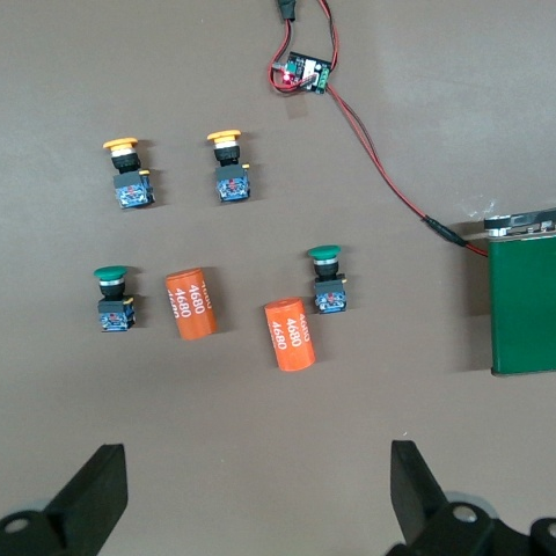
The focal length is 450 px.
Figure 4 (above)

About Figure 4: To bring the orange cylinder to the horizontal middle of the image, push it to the right.
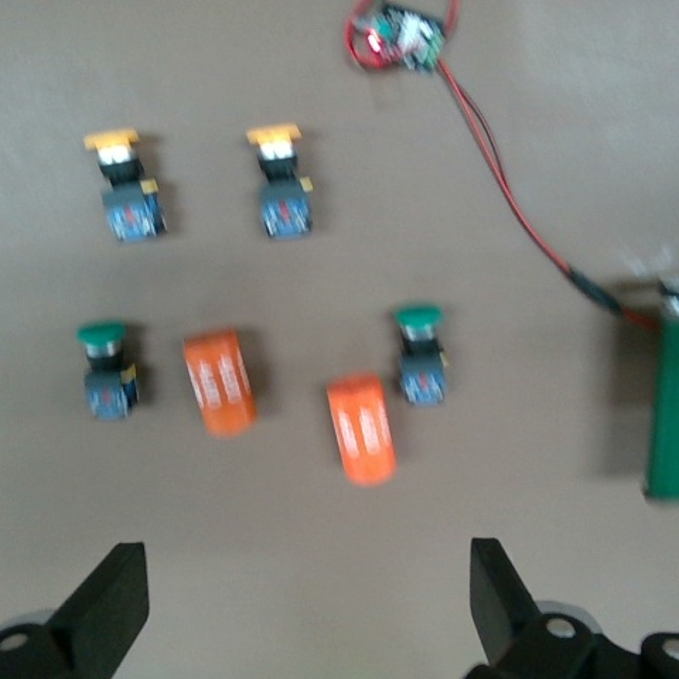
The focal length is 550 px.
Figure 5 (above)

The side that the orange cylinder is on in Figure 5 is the left.
